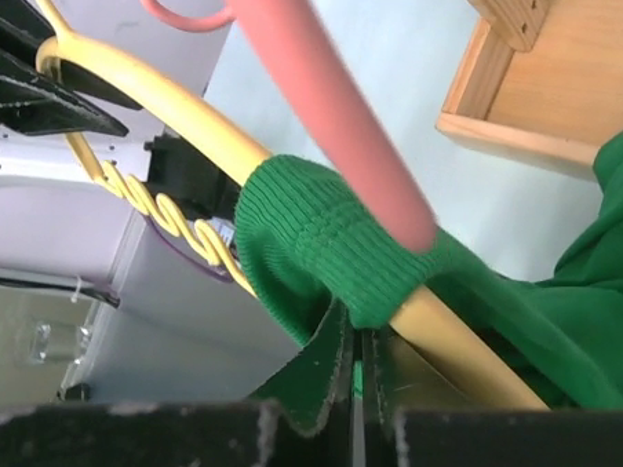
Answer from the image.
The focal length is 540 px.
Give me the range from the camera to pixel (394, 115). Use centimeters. Approximately 58.1cm.
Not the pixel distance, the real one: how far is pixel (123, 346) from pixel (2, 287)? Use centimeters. Approximately 19.4cm.
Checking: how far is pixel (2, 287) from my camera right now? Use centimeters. Approximately 84.3cm.
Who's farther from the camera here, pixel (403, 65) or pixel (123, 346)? Pixel (123, 346).
